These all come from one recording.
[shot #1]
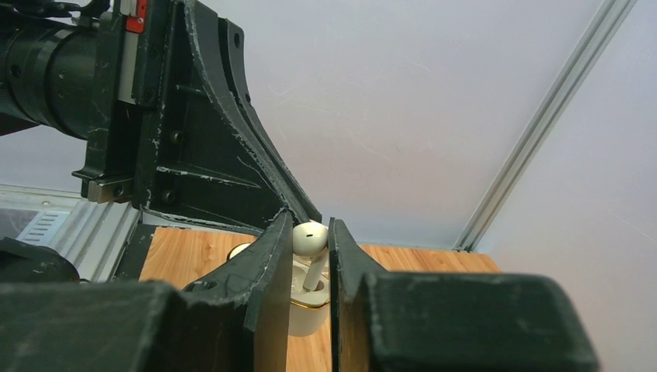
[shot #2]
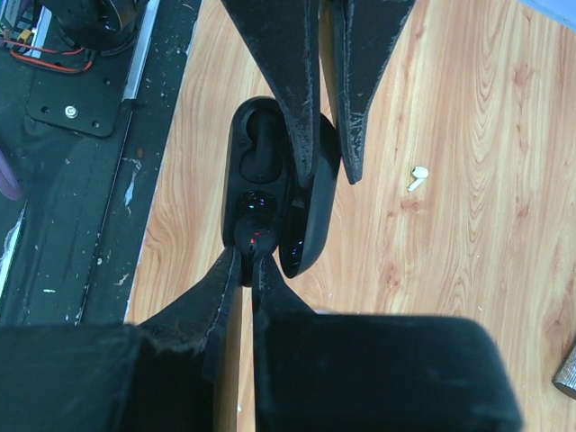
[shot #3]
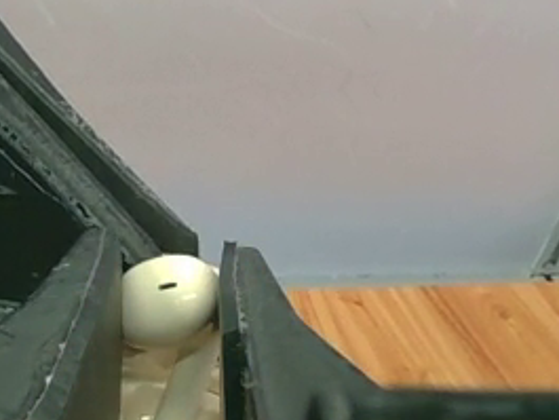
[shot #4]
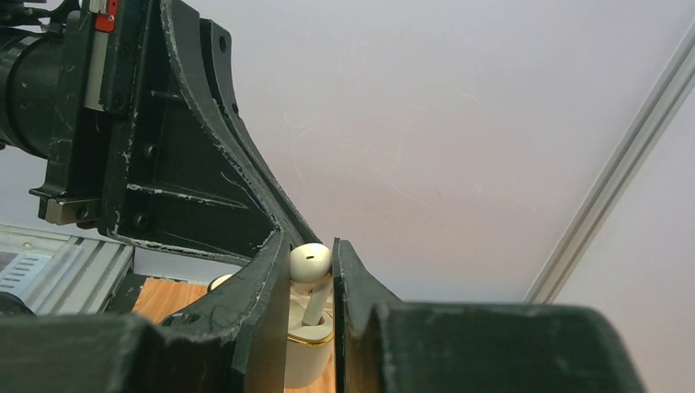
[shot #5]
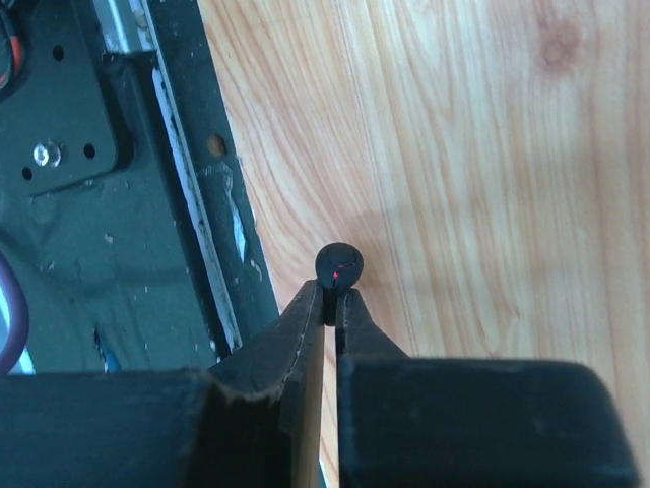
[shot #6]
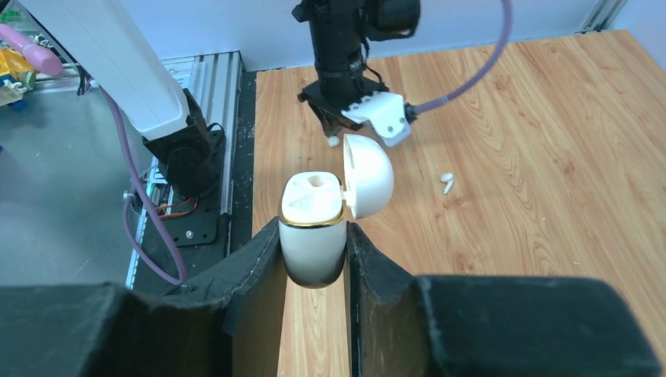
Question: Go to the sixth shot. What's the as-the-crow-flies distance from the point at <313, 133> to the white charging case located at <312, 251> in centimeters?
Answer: 45.9

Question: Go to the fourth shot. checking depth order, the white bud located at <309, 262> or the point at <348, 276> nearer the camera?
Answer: point at <348, 276>

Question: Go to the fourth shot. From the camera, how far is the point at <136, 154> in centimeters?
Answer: 15.0

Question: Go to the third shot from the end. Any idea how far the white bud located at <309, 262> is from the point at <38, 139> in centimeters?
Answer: 12.7

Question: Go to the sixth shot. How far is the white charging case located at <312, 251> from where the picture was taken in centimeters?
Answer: 10.4

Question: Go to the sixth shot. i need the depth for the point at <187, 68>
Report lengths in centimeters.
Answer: 65.3

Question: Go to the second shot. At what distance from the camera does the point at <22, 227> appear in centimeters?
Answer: 30.5

